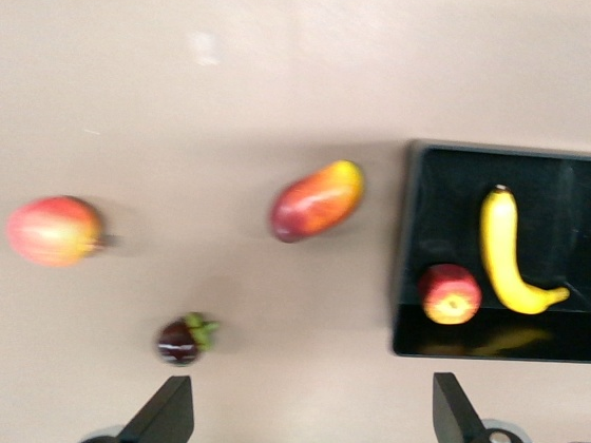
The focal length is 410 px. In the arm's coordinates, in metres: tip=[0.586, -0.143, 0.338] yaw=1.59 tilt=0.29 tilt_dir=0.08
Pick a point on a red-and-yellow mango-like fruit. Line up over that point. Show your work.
Red-and-yellow mango-like fruit: pixel (320, 200)
Spot straight below the gripper: (325, 185)
Offset right in the image ≈ -0.006 m
Offset up in the image ≈ -0.015 m
Image right, in the arm's axes = (cos(yaw), sin(yaw)) = (cos(1.59), sin(1.59)) = (-0.019, 1.000)
Image up, in the arm's axes = (-sin(yaw), cos(yaw)) = (-1.000, -0.019)
Move = offset right * image right + offset up * image up = -0.006 * (-0.019, 1.000) + (-0.015) * (-1.000, -0.019) = (0.015, -0.006) m
Goal = tip + move = (0.586, -0.143) + (0.015, -0.006) = (0.601, -0.149) m
Length of the move = sqrt(0.015^2 + (-0.006)^2) = 0.016 m
Lined up already (within 0.02 m)? 0.016 < 0.02, so yes
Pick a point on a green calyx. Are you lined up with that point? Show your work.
Green calyx: pixel (201, 329)
Spot straight below the gripper: (325, 185)
Offset right in the image ≈ -0.170 m
Offset up in the image ≈ -0.195 m
Image right, in the arm's axes = (cos(yaw), sin(yaw)) = (cos(1.59), sin(1.59)) = (-0.019, 1.000)
Image up, in the arm's axes = (-sin(yaw), cos(yaw)) = (-1.000, -0.019)
Move = offset right * image right + offset up * image up = -0.170 * (-0.019, 1.000) + (-0.195) * (-1.000, -0.019) = (0.198, -0.166) m
Goal = tip + move = (0.586, -0.143) + (0.198, -0.166) = (0.784, -0.309) m
Length of the move = sqrt(0.198^2 + (-0.166)^2) = 0.258 m
Lined up (within 0.02 m)? 0.258 >= 0.02, so no
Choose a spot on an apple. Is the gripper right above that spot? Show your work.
Apple: pixel (449, 288)
Spot straight below the gripper: (325, 185)
Offset right in the image ≈ 0.140 m
Offset up in the image ≈ -0.126 m
Image right, in the arm's axes = (cos(yaw), sin(yaw)) = (cos(1.59), sin(1.59)) = (-0.019, 1.000)
Image up, in the arm's axes = (-sin(yaw), cos(yaw)) = (-1.000, -0.019)
Move = offset right * image right + offset up * image up = 0.140 * (-0.019, 1.000) + (-0.126) * (-1.000, -0.019) = (0.123, 0.142) m
Goal = tip + move = (0.586, -0.143) + (0.123, 0.142) = (0.709, -0.001) m
Length of the move = sqrt(0.123^2 + 0.142^2) = 0.188 m
Lined up (within 0.02 m)? 0.188 >= 0.02, so no
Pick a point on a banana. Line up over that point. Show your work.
Banana: pixel (526, 299)
Spot straight below the gripper: (325, 185)
Offset right in the image ≈ 0.246 m
Offset up in the image ≈ -0.158 m
Image right, in the arm's axes = (cos(yaw), sin(yaw)) = (cos(1.59), sin(1.59)) = (-0.019, 1.000)
Image up, in the arm's axes = (-sin(yaw), cos(yaw)) = (-1.000, -0.019)
Move = offset right * image right + offset up * image up = 0.246 * (-0.019, 1.000) + (-0.158) * (-1.000, -0.019) = (0.153, 0.249) m
Goal = tip + move = (0.586, -0.143) + (0.153, 0.249) = (0.739, 0.106) m
Length of the move = sqrt(0.153^2 + 0.249^2) = 0.292 m
Lined up already (within 0.02 m)? 0.292 >= 0.02, so no
